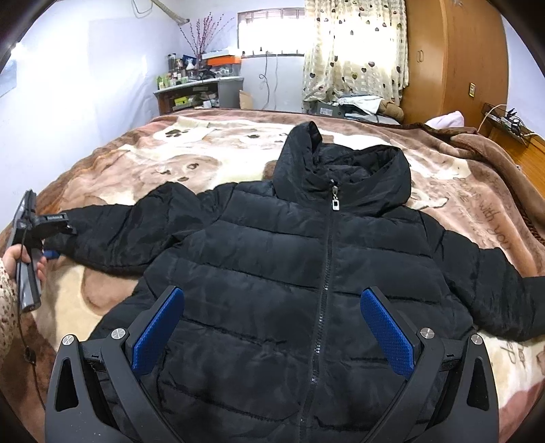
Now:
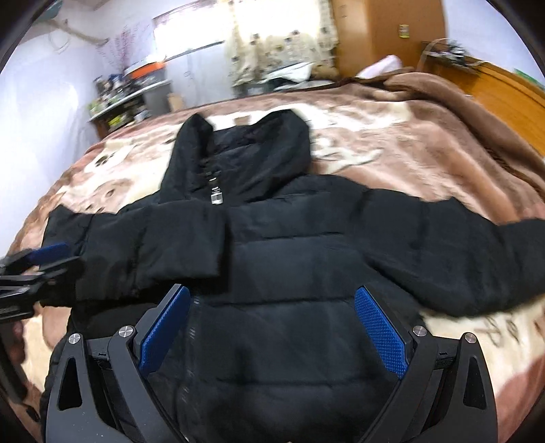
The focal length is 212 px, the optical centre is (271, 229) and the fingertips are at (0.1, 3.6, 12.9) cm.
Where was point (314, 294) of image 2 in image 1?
[416, 296]
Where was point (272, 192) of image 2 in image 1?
[382, 213]
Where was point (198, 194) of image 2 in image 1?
[317, 195]
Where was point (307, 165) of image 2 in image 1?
[406, 199]
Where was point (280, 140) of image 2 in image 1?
[390, 172]
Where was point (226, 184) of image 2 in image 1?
[343, 195]
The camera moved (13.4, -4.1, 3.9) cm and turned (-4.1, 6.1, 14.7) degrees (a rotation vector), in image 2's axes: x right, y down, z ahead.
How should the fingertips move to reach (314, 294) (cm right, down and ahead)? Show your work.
Same point in image 1: (416, 296)
Lens distortion: too large to triangulate
Depth ≈ 19.3 cm
Right of the camera ≈ 4.1 cm
Down from the camera ≈ 6.3 cm
From the fingertips = (right, down, depth) - fingertips = (4.1, 6.3, 19.3) - (0.1, 3.6, 12.9) = (4.0, 2.7, 6.4) cm
Would closing now pinch that exact spot? no
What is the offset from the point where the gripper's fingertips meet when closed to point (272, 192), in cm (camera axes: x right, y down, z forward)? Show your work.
Same point in image 1: (382, 213)
Lens distortion: too large to triangulate
Depth ≈ 29.9 cm
Right of the camera = (x - centre x) × depth / focal length = (272 - 271) × 29.9 / 212 = 0.1 cm
Down from the camera = (y - centre y) × depth / focal length = (192 - 229) × 29.9 / 212 = -5.2 cm
From the fingertips = (right, down, depth) - fingertips = (0.1, -5.2, 29.9) - (0.1, 3.6, 12.9) = (0.0, -8.8, 17.0) cm
Would closing now pinch that exact spot? no
